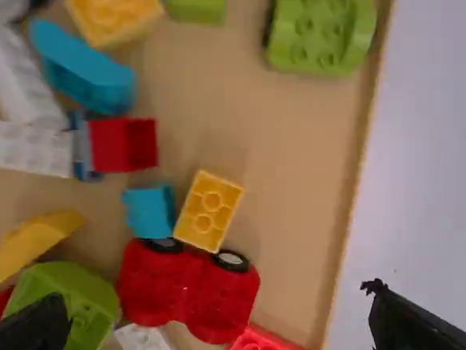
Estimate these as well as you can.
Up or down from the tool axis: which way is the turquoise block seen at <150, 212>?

down

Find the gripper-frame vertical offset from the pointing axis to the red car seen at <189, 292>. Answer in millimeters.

80 mm down

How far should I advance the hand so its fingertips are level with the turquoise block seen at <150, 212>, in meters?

approx. 0.105 m

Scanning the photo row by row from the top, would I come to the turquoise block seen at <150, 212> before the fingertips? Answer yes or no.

yes

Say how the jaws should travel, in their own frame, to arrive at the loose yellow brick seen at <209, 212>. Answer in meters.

0.006 m left, 0.026 m down and 0.106 m forward

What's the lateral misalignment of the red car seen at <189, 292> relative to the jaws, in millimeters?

20 mm left

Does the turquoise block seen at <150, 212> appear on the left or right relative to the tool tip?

left

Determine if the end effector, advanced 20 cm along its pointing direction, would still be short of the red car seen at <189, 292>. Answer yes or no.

no

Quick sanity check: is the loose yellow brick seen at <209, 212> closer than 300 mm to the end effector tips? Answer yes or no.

yes

